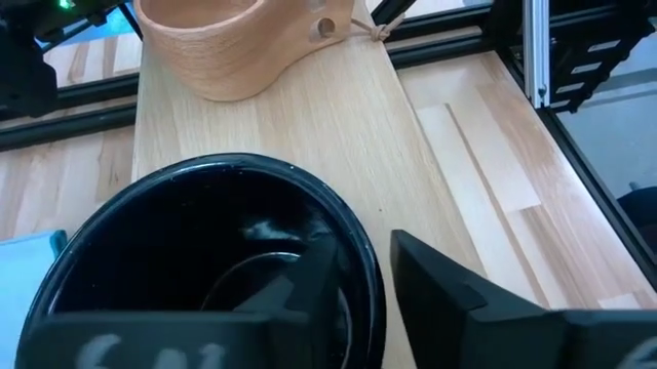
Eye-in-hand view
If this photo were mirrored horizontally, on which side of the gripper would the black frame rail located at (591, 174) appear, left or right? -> left
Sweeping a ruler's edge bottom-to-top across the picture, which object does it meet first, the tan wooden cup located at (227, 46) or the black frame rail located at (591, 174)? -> the black frame rail
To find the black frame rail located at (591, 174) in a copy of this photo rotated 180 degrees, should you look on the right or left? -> left
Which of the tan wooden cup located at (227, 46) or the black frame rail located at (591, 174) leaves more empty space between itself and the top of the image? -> the black frame rail
